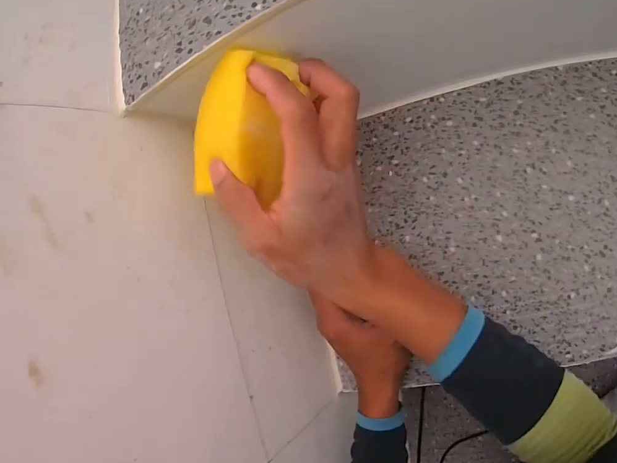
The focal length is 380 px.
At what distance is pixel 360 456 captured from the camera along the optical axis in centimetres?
33.8

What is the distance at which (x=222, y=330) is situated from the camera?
269 millimetres

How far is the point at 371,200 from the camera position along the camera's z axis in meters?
0.365

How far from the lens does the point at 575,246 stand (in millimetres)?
275

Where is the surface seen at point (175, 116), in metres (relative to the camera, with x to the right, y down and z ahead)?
(-0.096, -0.087, 0.260)

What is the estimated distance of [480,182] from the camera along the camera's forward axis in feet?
1.029

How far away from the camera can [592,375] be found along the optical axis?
428mm

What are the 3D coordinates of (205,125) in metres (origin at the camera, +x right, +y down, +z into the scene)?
(-0.062, -0.066, 0.221)

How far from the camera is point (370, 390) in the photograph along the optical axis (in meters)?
0.322

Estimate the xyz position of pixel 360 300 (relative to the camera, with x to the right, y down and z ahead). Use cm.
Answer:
(3.3, 4.3, 23.3)

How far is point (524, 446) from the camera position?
0.687 ft

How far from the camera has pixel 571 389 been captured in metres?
0.199

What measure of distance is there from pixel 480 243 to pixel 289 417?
9.12 inches
